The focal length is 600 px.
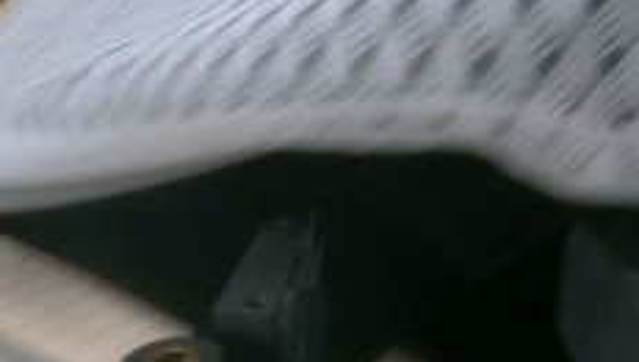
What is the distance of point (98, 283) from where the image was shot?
0.170 m

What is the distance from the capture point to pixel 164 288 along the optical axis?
157 millimetres

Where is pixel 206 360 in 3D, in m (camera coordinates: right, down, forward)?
(-0.012, 0.020, 0.068)

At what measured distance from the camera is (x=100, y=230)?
0.169 metres

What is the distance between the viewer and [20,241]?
0.178 metres

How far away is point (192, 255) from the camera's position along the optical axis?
15.5 centimetres

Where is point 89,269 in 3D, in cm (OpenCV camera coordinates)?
(-6.1, 2.4, 16.8)

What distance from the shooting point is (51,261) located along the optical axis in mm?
174

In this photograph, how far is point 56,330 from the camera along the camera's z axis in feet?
0.543

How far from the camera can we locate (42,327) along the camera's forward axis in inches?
6.55

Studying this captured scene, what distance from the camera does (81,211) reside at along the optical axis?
171 millimetres

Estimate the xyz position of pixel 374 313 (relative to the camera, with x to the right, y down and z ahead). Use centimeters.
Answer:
(1.3, 3.0, 13.2)
